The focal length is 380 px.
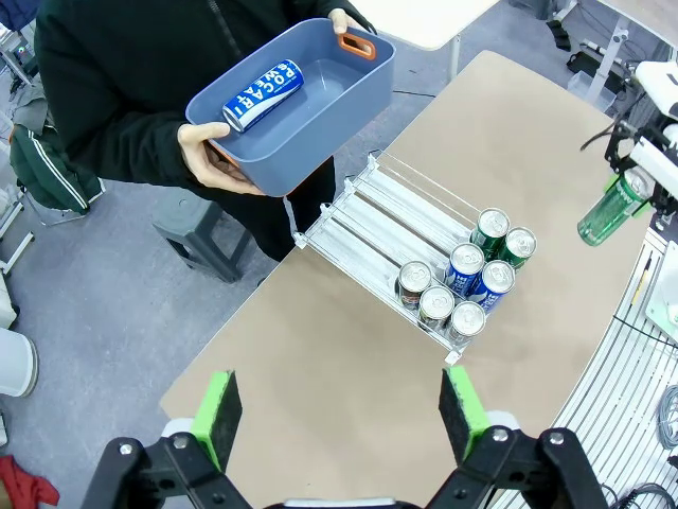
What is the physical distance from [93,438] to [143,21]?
6.250 feet

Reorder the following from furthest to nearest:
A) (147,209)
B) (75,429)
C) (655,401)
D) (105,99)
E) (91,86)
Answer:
(147,209) → (75,429) → (655,401) → (105,99) → (91,86)

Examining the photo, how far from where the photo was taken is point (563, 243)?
0.677 metres

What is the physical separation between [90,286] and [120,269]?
23.1 centimetres

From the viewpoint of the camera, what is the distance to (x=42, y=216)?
204.4 cm

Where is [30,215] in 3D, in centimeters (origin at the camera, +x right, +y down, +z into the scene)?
(-229.3, -30.1, 213.5)

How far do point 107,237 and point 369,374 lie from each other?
193.6 centimetres

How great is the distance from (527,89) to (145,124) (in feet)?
2.863

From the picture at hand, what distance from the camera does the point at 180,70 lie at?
0.536 metres

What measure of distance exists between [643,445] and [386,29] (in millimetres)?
1309

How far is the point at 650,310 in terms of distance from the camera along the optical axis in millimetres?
697

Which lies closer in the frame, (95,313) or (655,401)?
(655,401)

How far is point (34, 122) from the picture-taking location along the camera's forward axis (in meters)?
1.372

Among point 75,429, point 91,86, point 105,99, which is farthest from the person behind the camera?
point 75,429

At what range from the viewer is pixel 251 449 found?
24.33 inches

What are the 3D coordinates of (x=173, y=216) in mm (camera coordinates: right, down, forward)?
(-663, -157, 1408)

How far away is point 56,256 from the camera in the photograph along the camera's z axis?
6.393 ft

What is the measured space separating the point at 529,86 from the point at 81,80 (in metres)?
0.987

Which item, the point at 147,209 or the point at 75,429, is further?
the point at 147,209

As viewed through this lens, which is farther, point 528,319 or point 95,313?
point 95,313

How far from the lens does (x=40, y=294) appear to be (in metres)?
1.856

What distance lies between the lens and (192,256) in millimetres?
1551

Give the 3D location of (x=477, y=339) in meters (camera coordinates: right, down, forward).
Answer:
(0.244, 0.148, 0.638)
